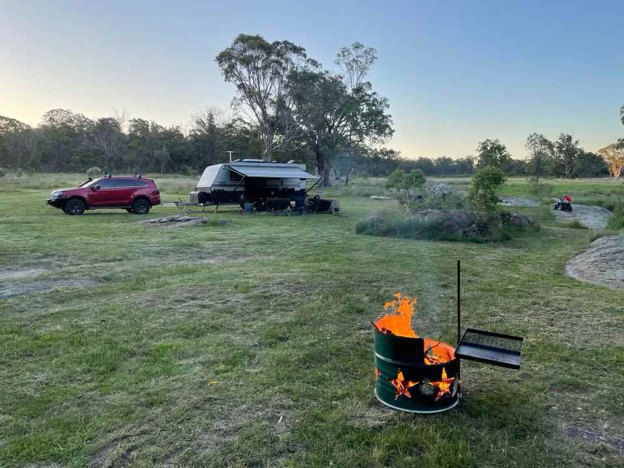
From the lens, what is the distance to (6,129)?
61.4 metres

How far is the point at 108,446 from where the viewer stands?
250 cm

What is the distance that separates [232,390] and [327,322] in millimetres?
1666

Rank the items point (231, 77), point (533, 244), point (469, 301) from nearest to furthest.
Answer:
point (469, 301) < point (533, 244) < point (231, 77)

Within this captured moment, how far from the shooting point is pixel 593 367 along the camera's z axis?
11.8 ft

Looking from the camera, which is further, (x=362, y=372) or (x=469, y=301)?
(x=469, y=301)

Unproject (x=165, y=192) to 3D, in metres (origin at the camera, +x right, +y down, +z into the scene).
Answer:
(-10.79, -3.04, 31.58)

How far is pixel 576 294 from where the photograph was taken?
19.2ft

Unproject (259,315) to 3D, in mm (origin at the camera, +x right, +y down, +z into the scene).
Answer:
(-594, 915, 4812)

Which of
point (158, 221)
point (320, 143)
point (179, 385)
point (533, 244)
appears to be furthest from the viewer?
point (320, 143)

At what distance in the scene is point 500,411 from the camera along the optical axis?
2.91 meters

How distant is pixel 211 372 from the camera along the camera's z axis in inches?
134

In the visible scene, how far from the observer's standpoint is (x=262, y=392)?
312 centimetres

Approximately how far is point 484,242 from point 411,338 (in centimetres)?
879

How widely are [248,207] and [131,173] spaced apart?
42.3 metres

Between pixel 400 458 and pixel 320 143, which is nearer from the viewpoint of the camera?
pixel 400 458

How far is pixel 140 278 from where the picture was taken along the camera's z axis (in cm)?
641

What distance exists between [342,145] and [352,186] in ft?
17.0

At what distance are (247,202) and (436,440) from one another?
17065 mm

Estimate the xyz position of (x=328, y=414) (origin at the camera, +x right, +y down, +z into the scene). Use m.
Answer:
(0.11, 1.20, 2.85)

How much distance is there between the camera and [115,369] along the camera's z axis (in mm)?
3479

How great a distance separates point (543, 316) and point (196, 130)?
6358cm

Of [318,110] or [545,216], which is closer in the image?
[545,216]
